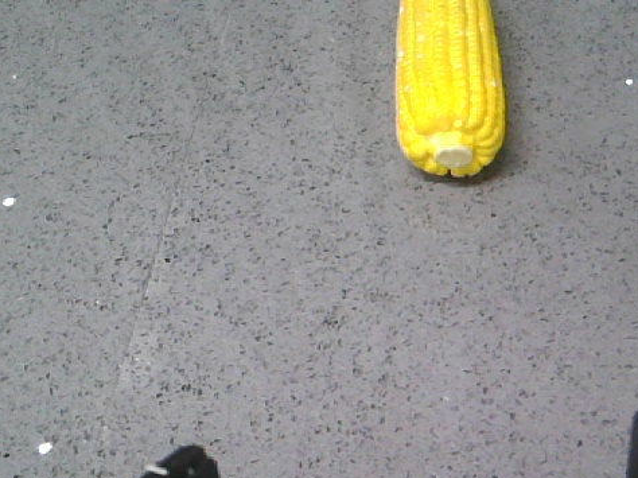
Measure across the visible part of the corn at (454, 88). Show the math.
Actual size: about 5.0 cm
Edges: (396, 88), (505, 88)
Size in the image = 505 - 396 = 109 px
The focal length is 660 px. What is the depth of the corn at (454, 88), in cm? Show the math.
Depth = focal length * actual size / size in the image = 660 * 5.0 / 109 = 30.3 cm
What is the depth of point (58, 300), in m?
0.29
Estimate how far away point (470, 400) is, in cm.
26.5
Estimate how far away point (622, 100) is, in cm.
34.9
